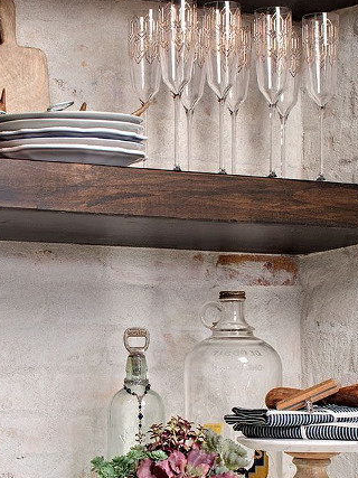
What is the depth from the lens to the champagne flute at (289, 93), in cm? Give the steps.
Edges: (300, 39), (279, 170)
Real span parallel to the image plane ≈ 22.7 cm
Apparent span = √((300 − 279)² + (170 − 39)²) = 133 px
Focal length ≈ 1040 px
Depth = focal length × real span / apparent span = 1040 × 22.7 / 133 = 177.5 cm
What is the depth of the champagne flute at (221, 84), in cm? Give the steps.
Edges: (222, 2), (222, 173)
Real span parallel to the image plane ≈ 28.0 cm
Apparent span = 173 − 2 = 171 px
Depth = focal length × real span / apparent span = 1040 × 28.0 / 171 = 170.3 cm
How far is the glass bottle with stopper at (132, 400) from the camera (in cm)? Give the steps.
Edges: (126, 329), (126, 452)
Real span parallel to the image plane ≈ 22.1 cm
Apparent span = 452 − 329 = 123 px
Depth = focal length × real span / apparent span = 1040 × 22.1 / 123 = 186.9 cm
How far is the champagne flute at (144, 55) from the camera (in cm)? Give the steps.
Edges: (142, 13), (146, 110)
Real span parallel to the image plane ≈ 15.7 cm
Apparent span = √((146 − 142)² + (110 − 13)²) = 97 px
Depth = focal length × real span / apparent span = 1040 × 15.7 / 97 = 168.3 cm
